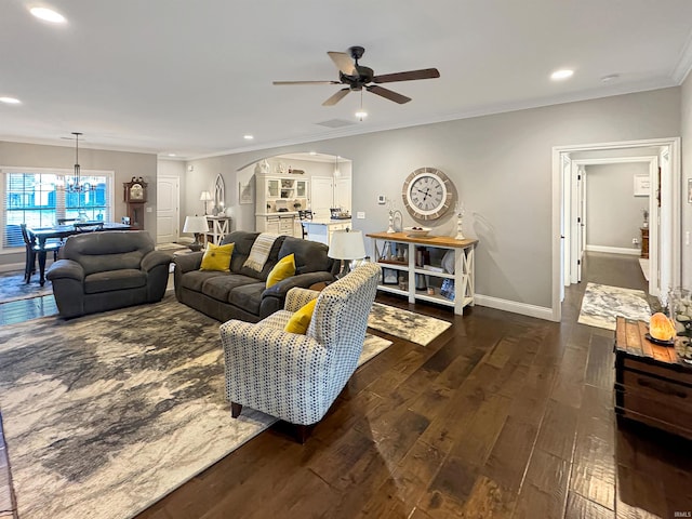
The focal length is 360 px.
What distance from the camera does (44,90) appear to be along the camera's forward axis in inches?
159

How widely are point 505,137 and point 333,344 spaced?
390 cm

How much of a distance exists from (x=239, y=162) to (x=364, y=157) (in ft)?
12.8

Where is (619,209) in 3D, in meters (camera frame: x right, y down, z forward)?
(7.19, -1.32, 9.46)

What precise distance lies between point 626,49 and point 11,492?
16.5ft

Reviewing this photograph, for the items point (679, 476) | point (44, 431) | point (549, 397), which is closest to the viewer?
point (679, 476)

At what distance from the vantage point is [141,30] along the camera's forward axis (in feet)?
8.60

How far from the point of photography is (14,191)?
7.21 meters

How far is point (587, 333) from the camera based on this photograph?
4.03m

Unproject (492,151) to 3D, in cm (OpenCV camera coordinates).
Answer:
(195, -143, 479)

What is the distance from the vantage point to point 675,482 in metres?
1.88

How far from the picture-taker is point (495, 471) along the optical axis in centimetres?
198

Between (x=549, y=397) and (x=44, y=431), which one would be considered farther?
(x=549, y=397)

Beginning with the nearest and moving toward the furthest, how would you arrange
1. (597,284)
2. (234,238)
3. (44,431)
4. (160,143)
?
1. (44,431)
2. (234,238)
3. (597,284)
4. (160,143)

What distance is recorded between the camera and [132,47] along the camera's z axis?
9.53ft

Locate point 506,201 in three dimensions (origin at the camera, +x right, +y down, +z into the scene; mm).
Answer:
(2120, -764, 4742)

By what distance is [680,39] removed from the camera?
2.75 m

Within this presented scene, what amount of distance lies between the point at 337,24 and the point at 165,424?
2951 mm

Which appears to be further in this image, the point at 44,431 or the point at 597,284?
the point at 597,284

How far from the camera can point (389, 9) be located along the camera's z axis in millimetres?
2316

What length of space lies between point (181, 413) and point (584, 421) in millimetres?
2762

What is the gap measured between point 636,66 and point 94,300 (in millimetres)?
6370

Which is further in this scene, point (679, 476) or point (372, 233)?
point (372, 233)
